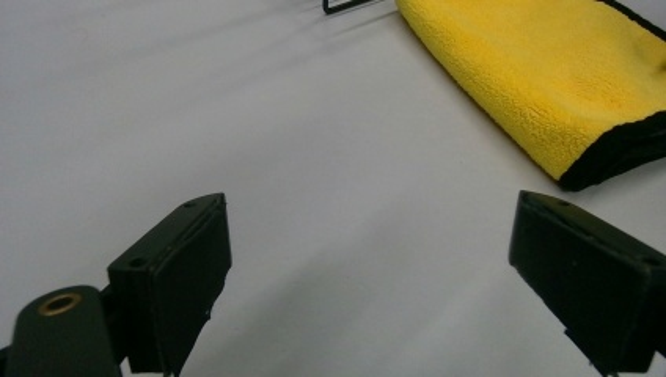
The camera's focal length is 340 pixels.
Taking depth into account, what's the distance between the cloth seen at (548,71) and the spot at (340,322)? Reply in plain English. The distance separating the cloth seen at (548,71) and the spot at (340,322) is roughly 192 mm.
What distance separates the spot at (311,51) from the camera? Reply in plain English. Measured from the camera, the spot at (311,51) is 233 mm away.
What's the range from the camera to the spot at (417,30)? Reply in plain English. The spot at (417,30) has a depth from the camera of 244 mm.
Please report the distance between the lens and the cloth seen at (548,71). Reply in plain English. The camera is separated from the cloth seen at (548,71) by 205 mm.
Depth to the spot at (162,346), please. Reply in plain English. The depth at the spot at (162,346) is 64 mm.
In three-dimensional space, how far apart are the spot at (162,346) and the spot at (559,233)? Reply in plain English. A string stretched from the spot at (162,346) to the spot at (559,233) would measure 88 mm.
